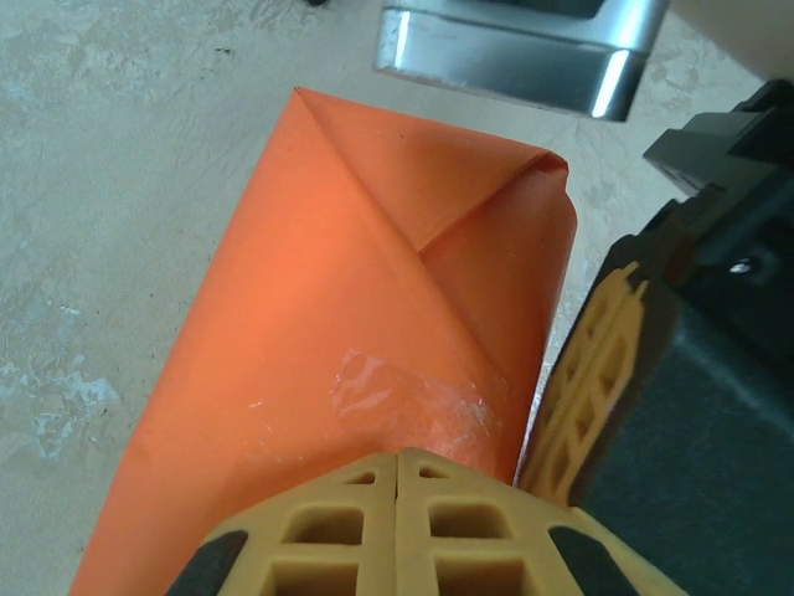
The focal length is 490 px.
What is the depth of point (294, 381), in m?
0.097
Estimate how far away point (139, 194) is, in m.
0.268
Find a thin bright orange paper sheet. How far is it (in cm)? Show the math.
Position in the image: (370, 316)
Edge pixels: (186, 323), (518, 455)
Apparent size = √((518 − 186)² + (455 − 323)²) = 357 px
Actual size ≈ 7.7 cm
Distance from the camera = focal length × actual size / apparent size = 490 × 7.7 / 357 = 10.6 cm
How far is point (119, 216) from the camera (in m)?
0.263
